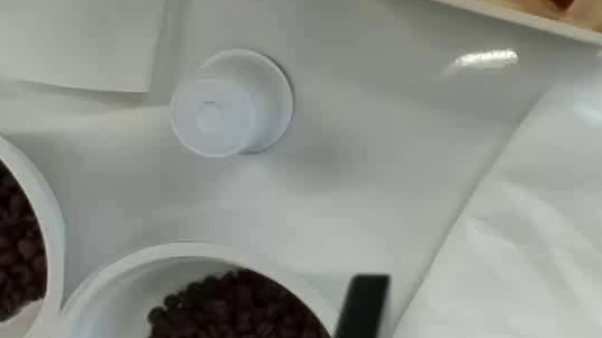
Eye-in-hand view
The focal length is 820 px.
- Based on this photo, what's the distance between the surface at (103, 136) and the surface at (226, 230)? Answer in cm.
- The distance is about 7.6 cm.
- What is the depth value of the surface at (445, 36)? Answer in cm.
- Approximately 38.7 cm.
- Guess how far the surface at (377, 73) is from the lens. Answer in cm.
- Maybe 39.9 cm.
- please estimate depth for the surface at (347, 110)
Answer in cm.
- Maybe 40.6 cm.
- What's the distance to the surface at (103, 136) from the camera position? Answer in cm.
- 44.0 cm or so.
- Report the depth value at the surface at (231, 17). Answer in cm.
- It's roughly 41.1 cm from the lens.
